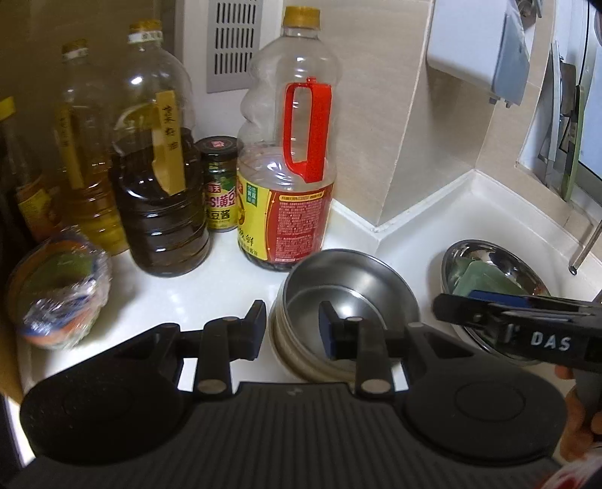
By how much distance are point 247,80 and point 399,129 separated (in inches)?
9.03

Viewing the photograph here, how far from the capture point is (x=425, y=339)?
8.1cm

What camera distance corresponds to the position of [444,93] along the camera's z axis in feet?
0.910

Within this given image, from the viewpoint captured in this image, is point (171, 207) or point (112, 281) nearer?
point (171, 207)

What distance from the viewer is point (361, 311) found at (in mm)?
241

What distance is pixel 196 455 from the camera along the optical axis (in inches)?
1.49

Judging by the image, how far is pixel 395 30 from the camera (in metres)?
0.215

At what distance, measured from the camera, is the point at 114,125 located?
0.675 feet

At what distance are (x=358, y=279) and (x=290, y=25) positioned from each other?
0.243 metres

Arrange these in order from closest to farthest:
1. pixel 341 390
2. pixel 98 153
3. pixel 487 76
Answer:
pixel 341 390
pixel 487 76
pixel 98 153

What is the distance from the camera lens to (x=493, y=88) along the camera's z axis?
0.175m

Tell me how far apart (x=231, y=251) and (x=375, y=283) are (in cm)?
20.7

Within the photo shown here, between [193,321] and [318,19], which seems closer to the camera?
[318,19]

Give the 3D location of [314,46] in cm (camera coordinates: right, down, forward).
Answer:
(1.9, -17.7, 21.5)

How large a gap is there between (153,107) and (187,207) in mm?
118

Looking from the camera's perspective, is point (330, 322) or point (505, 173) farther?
point (505, 173)

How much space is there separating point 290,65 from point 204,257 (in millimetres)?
250

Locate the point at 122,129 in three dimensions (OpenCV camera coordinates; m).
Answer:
(-0.158, -0.100, 0.210)

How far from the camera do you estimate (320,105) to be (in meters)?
0.223

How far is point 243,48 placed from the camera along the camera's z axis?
0.320 m

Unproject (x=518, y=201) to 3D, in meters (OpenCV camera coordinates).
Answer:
(0.559, -0.092, 0.532)

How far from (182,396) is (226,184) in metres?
0.321

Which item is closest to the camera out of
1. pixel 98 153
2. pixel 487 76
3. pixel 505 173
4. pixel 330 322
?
pixel 330 322
